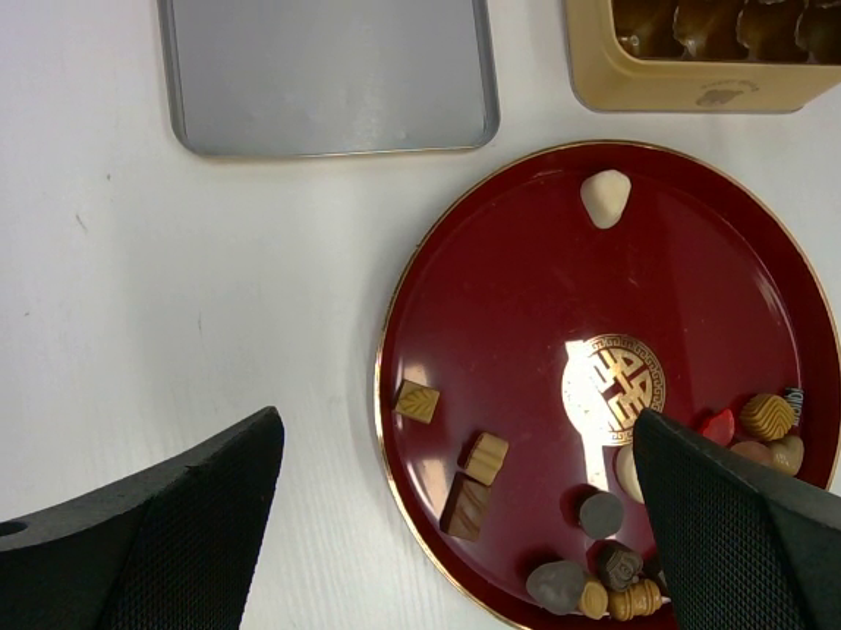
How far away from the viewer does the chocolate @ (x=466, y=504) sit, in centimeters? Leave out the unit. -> 32.1
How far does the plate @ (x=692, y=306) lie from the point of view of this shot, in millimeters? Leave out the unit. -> 375
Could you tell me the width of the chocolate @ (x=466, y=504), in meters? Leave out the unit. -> 0.021
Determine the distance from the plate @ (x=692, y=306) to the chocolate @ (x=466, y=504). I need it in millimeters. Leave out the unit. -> 194
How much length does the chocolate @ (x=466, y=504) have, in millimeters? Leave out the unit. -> 32
